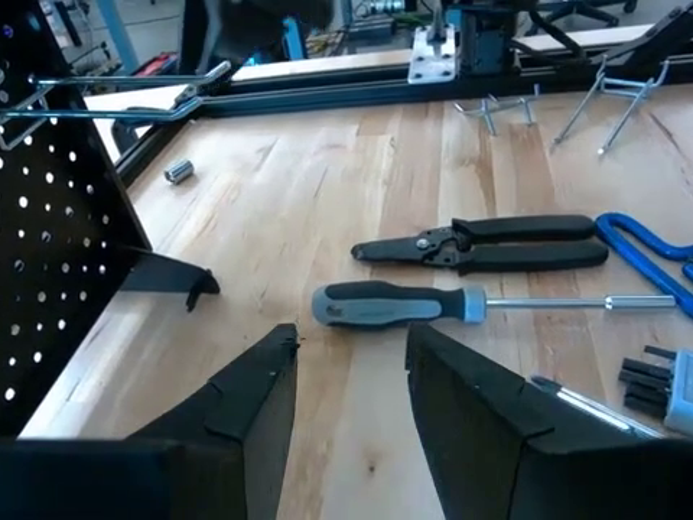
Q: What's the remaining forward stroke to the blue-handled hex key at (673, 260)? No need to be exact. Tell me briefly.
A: About 0.17 m along the axis.
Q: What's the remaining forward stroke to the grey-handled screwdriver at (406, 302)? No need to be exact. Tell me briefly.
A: About 0.15 m along the axis.
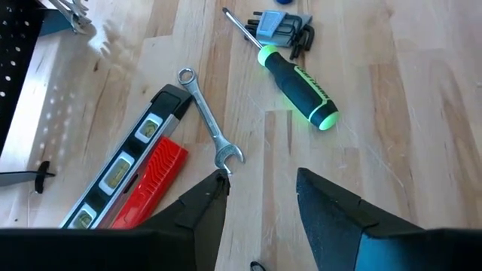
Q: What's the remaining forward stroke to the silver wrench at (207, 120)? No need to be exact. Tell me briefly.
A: About 0.16 m along the axis.
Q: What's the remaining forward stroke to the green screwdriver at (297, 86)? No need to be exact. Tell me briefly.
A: About 0.13 m along the axis.
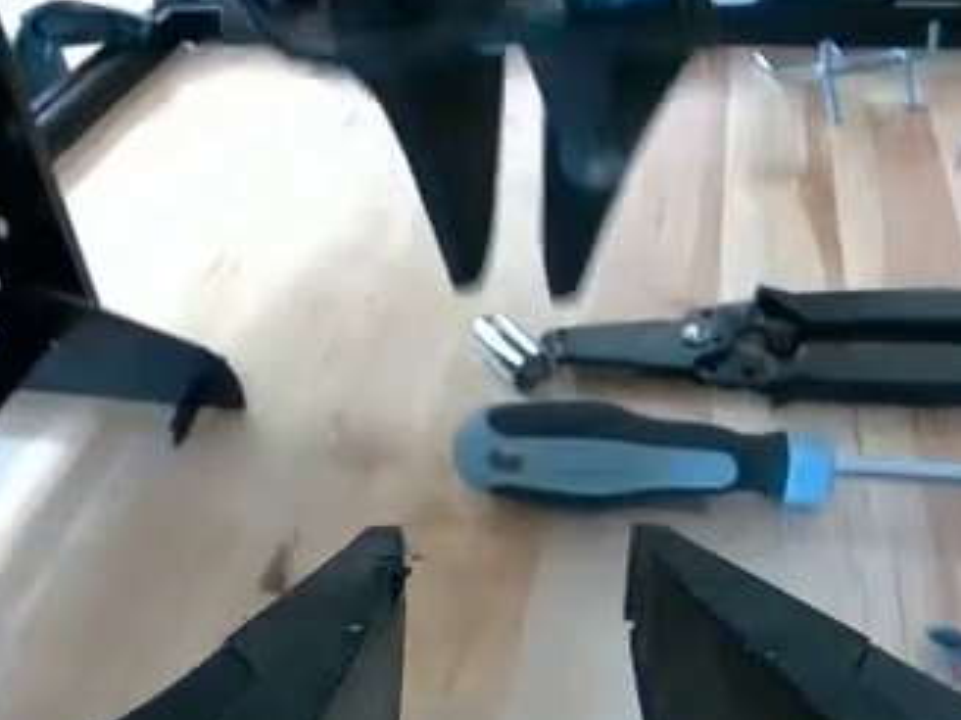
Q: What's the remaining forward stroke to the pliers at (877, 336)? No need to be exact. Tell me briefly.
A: About 0.20 m along the axis.
